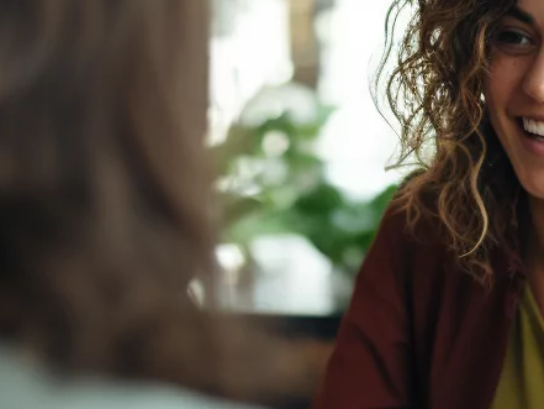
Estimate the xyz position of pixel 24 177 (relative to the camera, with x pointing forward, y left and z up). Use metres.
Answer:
(0.57, 0.09, 0.01)

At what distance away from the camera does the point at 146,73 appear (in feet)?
2.05

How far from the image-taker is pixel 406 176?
1.96 m

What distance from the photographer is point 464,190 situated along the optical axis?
5.86 ft

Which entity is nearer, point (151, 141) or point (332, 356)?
point (151, 141)

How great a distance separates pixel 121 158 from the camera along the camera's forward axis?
61 centimetres

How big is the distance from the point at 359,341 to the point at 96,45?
1226 mm

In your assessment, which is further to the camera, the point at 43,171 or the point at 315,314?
the point at 315,314

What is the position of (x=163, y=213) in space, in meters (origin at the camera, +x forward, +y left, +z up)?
(0.63, 0.05, 0.00)

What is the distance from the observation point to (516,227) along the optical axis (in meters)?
1.82

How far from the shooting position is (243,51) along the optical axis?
7.84 meters

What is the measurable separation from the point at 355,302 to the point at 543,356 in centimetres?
25

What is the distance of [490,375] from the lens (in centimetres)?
172

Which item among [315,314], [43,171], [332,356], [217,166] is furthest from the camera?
[315,314]

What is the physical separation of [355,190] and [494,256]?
15.2 feet

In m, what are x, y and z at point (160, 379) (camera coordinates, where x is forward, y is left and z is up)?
(0.62, 0.05, -0.08)

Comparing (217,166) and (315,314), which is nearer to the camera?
(217,166)

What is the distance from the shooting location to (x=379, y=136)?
6769mm

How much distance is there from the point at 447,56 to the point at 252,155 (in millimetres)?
3178

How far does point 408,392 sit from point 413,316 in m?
0.10

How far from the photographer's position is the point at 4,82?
570mm

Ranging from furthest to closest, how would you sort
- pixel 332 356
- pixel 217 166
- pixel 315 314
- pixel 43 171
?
pixel 315 314
pixel 332 356
pixel 217 166
pixel 43 171
